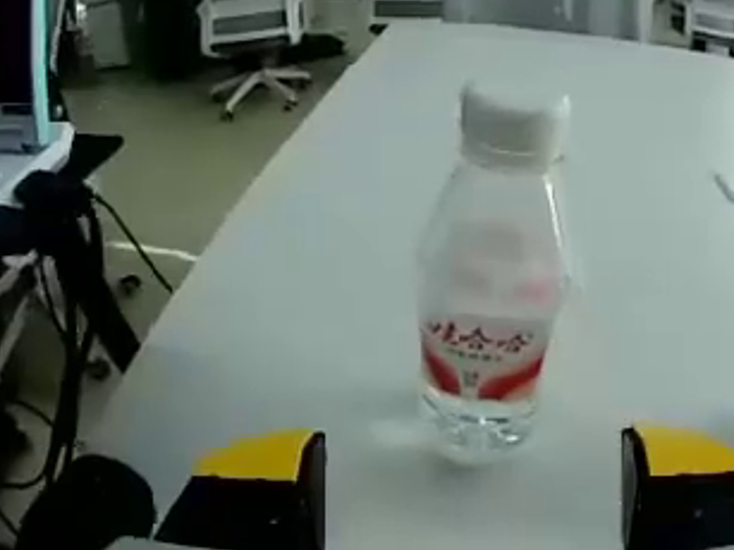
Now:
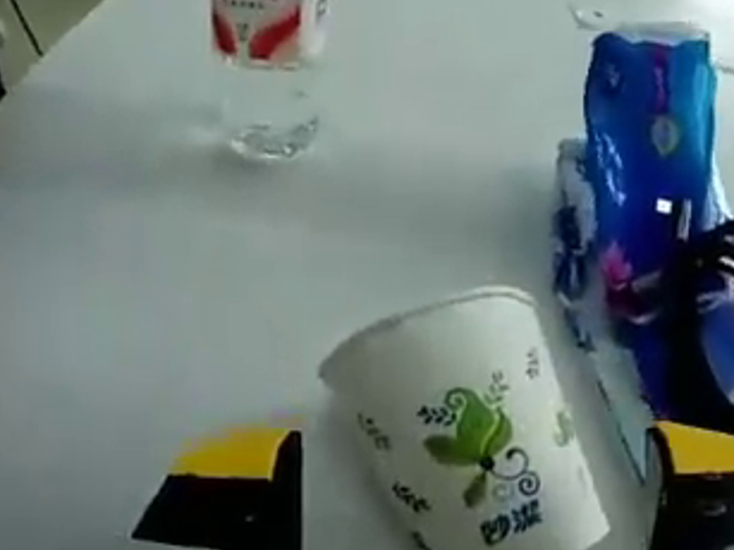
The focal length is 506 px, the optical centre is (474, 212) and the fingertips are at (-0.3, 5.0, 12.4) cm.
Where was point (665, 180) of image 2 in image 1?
out of view
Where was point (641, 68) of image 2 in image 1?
out of view
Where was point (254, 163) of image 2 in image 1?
[469, 466]
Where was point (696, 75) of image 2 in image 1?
out of view
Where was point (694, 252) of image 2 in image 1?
out of view
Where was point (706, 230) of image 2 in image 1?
out of view
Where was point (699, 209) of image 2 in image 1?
out of view
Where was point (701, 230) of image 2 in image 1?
out of view
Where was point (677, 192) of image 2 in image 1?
out of view
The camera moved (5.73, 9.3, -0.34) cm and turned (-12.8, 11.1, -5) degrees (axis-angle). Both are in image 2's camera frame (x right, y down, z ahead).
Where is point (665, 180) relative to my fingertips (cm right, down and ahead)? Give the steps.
Match in image 1: out of view, so can't triangulate
Depth ≈ 22.7 cm
Right of the camera ≈ 9.0 cm
Down from the camera ≈ -1.5 cm
Offset = (right, down, depth) - fingertips = (9.0, -1.5, 22.7) - (-0.3, 5.0, 12.4) = (9.3, -6.5, 10.3) cm
Would closing now pinch that exact spot? no
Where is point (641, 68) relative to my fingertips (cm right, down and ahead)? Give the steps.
Match in image 1: out of view, so can't triangulate
Depth ≈ 22.0 cm
Right of the camera ≈ 7.8 cm
Down from the camera ≈ -6.7 cm
Offset = (right, down, depth) - fingertips = (7.8, -6.7, 22.0) - (-0.3, 5.0, 12.4) = (8.1, -11.7, 9.6) cm
Would closing now pinch that exact spot? no
